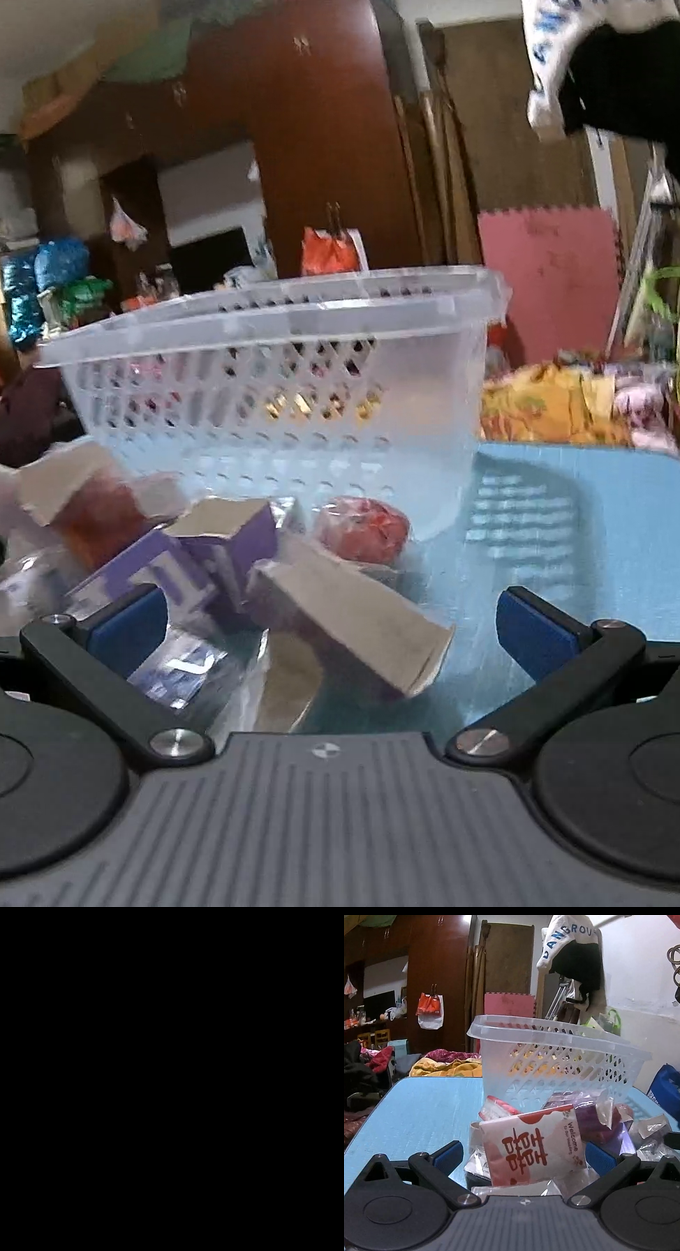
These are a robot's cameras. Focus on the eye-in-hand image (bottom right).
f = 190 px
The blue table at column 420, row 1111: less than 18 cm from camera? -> no
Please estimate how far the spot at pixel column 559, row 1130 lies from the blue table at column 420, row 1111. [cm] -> 22.2 cm
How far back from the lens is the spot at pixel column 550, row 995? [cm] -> 255.5 cm
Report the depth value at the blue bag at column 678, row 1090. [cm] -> 55.1 cm
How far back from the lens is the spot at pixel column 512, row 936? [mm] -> 2265 mm
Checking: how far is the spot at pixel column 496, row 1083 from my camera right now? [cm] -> 25.0 cm
